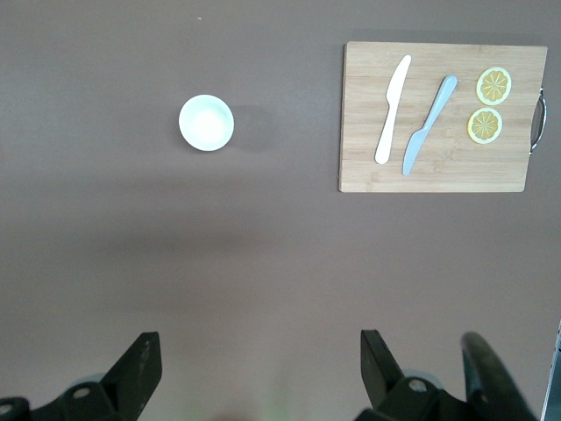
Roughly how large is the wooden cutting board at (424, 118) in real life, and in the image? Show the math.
Real span: about 32.6 cm
Edge pixels: (342, 116), (531, 121)
Apparent span = sqrt((531 - 342)^2 + (121 - 116)^2) = 189 px
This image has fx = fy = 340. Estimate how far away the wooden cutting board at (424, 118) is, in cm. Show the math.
Distance = focal length * real span / apparent span = 340 * 32.6 / 189 = 58.6 cm
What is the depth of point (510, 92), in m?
0.556
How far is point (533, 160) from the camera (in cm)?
59.3
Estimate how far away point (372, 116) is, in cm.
54.8
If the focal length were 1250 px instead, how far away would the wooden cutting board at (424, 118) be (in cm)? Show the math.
Distance = focal length * real span / apparent span = 1250 * 32.6 / 189 = 215.6 cm
